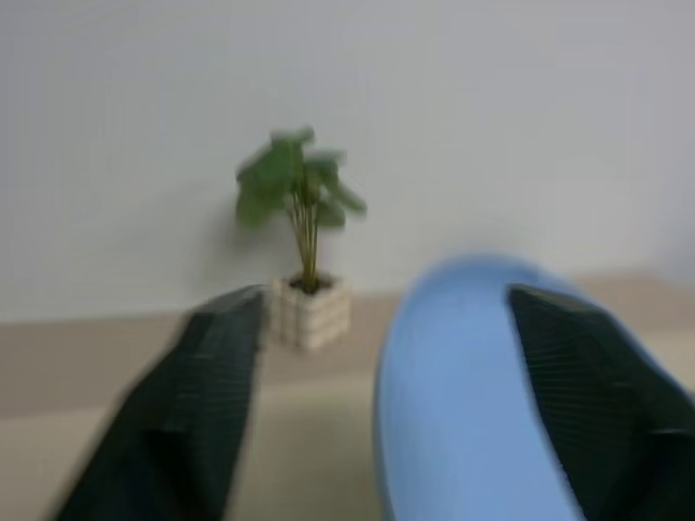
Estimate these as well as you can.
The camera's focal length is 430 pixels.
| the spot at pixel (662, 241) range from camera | 855 mm |
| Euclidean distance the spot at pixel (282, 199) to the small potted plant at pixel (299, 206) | 40 mm |
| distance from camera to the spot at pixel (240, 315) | 81 mm |
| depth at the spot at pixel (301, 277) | 597 mm |
